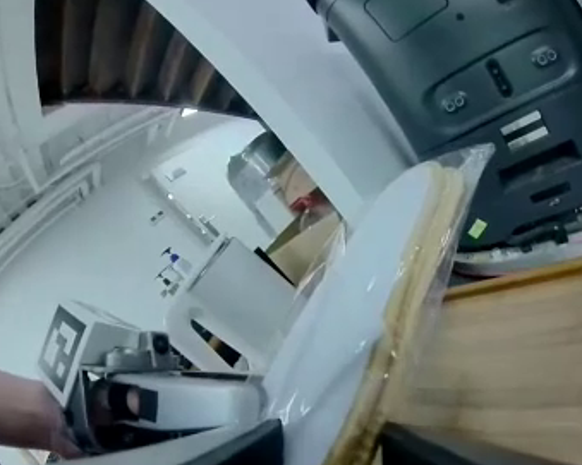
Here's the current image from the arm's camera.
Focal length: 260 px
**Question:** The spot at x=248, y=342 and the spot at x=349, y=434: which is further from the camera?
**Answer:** the spot at x=248, y=342

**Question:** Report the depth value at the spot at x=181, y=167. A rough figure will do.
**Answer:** 3615 millimeters

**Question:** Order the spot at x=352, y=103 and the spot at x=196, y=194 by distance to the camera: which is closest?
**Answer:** the spot at x=352, y=103

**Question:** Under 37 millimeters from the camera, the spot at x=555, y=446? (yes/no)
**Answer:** no

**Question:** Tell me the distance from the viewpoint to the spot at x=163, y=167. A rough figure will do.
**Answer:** 3510 millimeters

